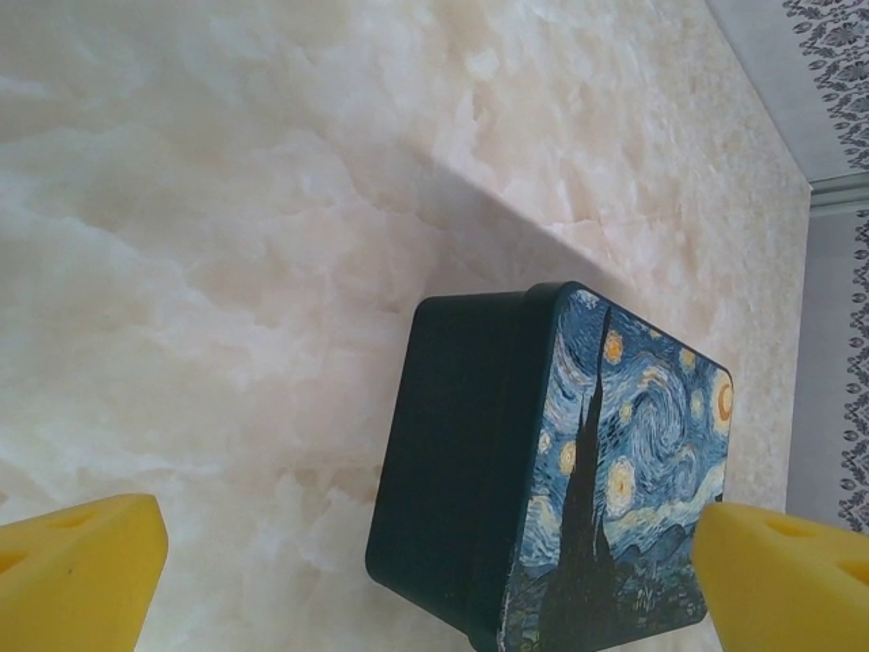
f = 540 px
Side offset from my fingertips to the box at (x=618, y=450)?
73mm to the right
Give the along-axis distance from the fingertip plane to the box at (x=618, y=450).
96mm
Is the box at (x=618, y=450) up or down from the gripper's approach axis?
down
